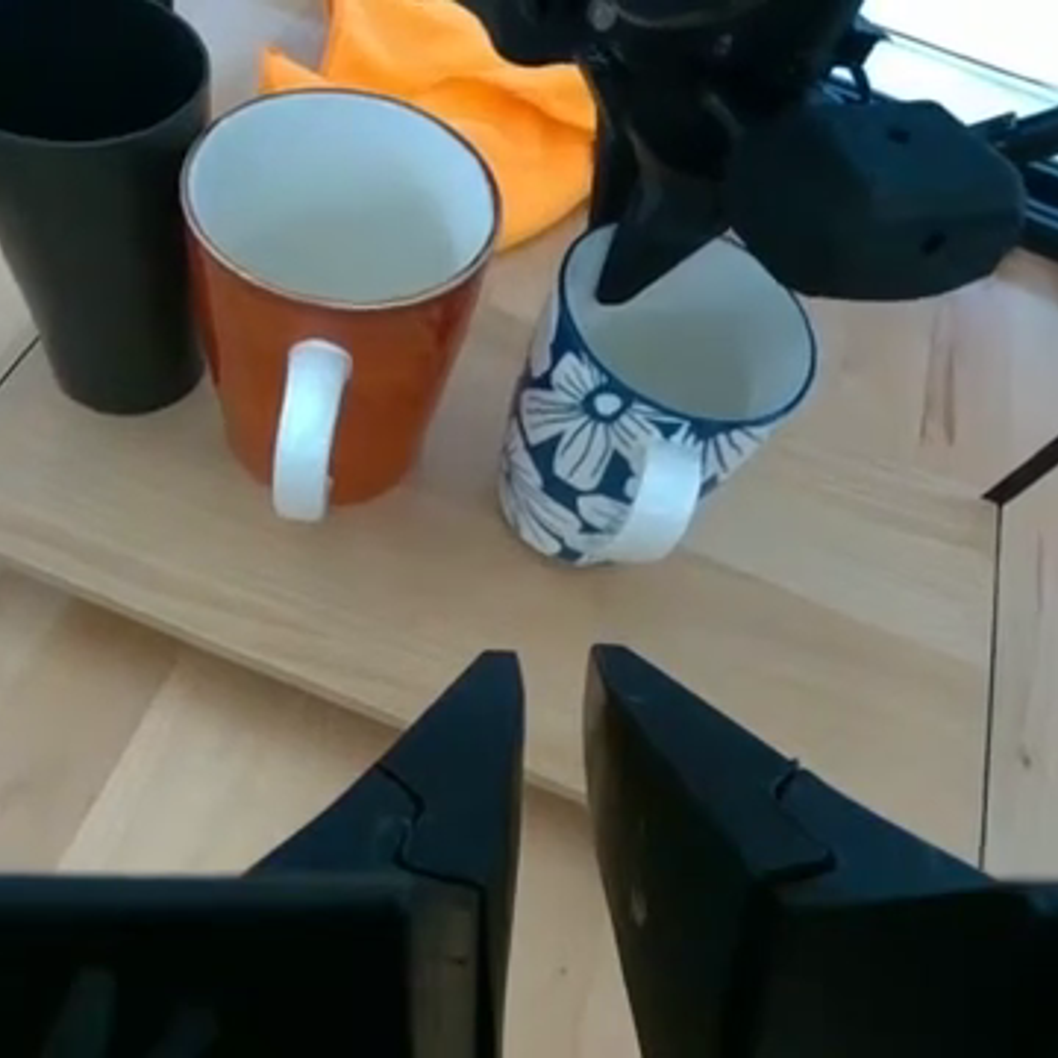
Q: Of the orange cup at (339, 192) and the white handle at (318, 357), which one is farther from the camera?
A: orange cup
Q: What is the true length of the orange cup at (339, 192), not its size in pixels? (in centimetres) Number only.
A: 13.8
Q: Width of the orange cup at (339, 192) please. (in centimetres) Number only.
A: 8.5
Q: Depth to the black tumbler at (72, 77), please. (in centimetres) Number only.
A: 30.1
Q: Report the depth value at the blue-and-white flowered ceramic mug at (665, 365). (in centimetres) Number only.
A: 30.7
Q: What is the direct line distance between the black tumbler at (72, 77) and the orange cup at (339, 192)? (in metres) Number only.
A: 0.091
